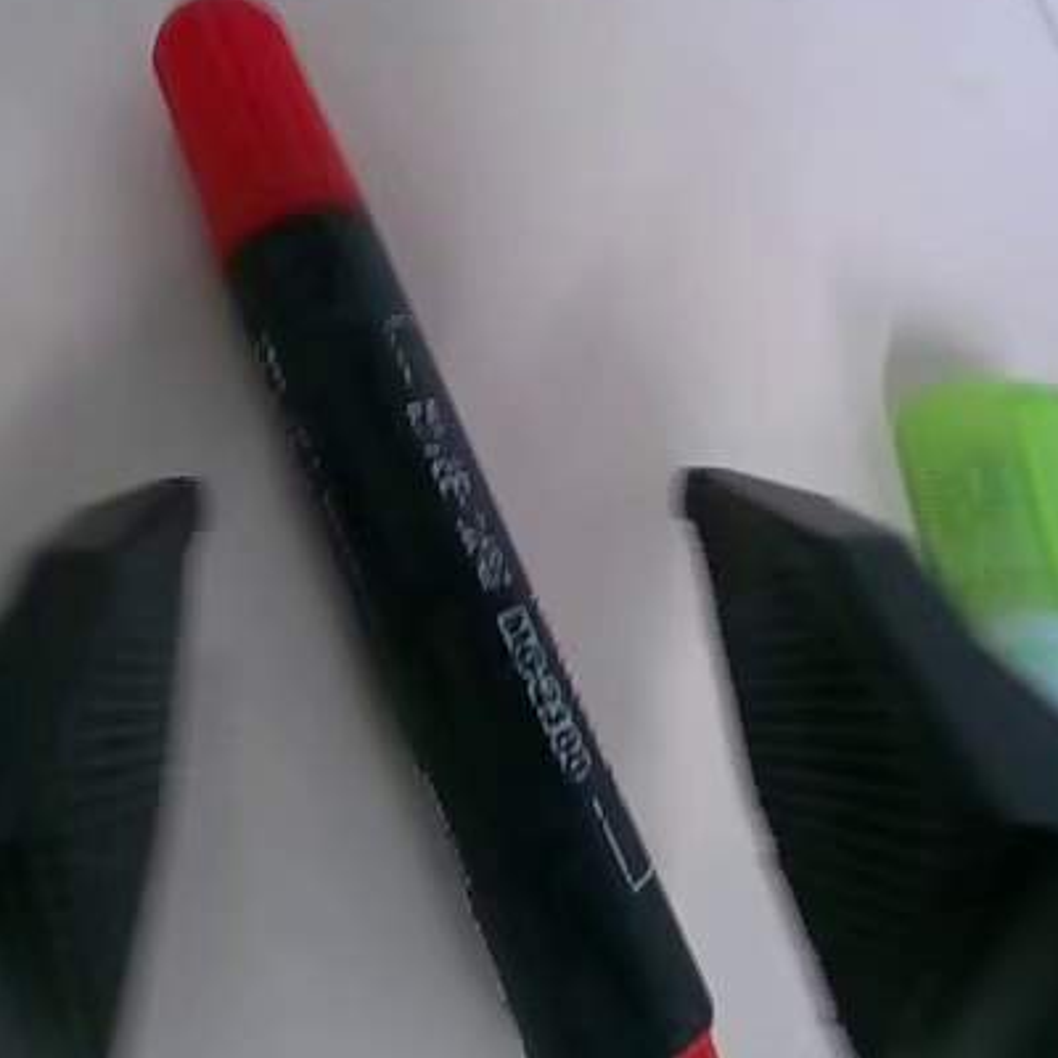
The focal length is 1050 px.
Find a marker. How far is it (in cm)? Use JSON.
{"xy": [599, 969], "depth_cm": 9.8}
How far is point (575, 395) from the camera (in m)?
0.133
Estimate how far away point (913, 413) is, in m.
0.153
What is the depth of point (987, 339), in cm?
16.6
